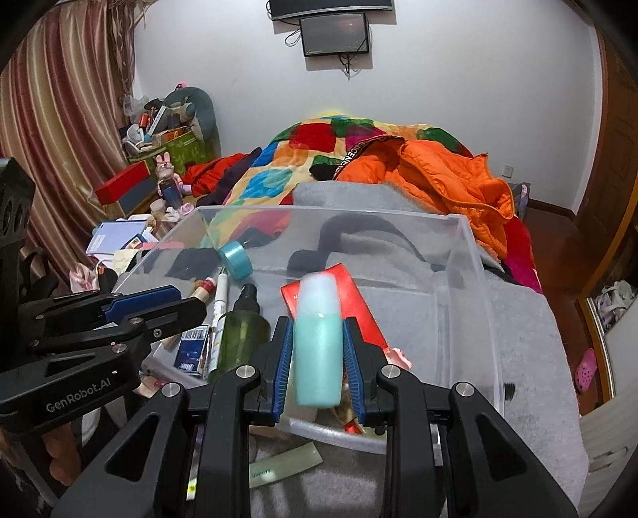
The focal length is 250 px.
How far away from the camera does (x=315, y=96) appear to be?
4.428 ft

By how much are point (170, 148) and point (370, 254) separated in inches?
65.74

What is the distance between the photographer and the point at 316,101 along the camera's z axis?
4.500 feet

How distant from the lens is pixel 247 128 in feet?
5.21

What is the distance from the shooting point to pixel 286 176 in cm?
64.6

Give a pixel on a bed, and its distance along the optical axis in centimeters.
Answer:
(379, 194), 37.4 centimeters

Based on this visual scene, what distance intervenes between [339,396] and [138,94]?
98.32 inches

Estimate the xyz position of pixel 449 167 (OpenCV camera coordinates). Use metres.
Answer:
(0.263, -0.189, 0.397)

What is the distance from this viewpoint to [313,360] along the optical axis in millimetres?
109

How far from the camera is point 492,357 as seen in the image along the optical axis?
0.08m

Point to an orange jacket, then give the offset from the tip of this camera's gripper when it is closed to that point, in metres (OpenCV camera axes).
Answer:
[451, 179], offset (0.234, -0.182, 0.228)

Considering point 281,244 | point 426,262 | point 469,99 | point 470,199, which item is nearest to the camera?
point 426,262

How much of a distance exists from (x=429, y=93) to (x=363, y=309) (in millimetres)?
1636

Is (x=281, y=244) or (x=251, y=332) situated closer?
(x=251, y=332)

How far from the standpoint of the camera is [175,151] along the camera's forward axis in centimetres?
132.3

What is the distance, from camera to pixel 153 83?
1302mm

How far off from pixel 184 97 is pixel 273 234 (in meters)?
1.90

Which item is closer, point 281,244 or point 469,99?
point 281,244

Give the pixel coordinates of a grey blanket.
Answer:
(530, 359)

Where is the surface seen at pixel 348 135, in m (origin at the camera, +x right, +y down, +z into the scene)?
(0.114, -0.421, 0.719)

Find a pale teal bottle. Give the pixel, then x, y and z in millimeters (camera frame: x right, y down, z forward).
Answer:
(319, 339), at (3, 35, 113)
